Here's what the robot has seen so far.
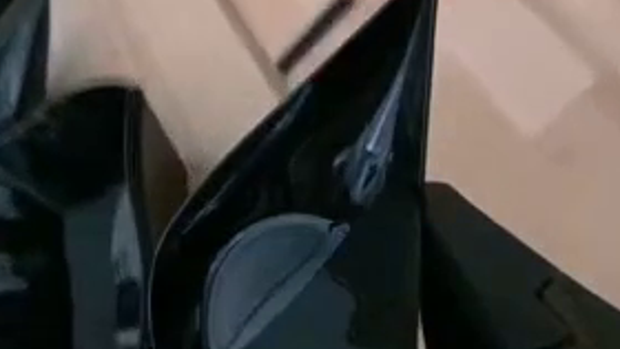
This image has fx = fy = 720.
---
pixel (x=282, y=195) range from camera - 0.11 m
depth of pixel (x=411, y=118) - 0.10 m
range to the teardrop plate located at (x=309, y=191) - 0.11 m
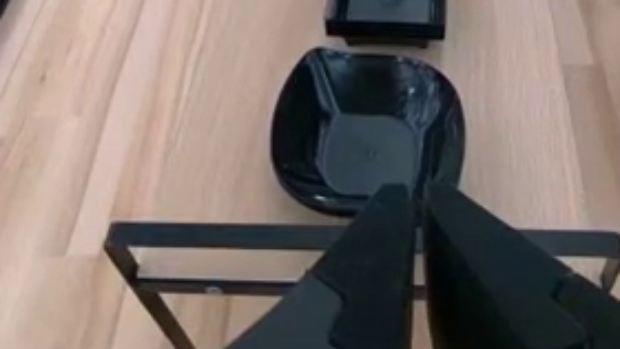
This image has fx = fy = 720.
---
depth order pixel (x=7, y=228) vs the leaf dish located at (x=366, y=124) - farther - Pixel (x=7, y=228)
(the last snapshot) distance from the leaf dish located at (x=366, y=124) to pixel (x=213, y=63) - 0.11 m
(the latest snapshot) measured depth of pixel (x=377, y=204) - 0.10 m
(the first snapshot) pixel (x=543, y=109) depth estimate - 0.32 m
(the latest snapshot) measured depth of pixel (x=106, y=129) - 0.57 m
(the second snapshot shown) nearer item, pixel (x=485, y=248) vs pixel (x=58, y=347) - Pixel (x=485, y=248)
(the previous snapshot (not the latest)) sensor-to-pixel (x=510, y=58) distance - 0.33 m
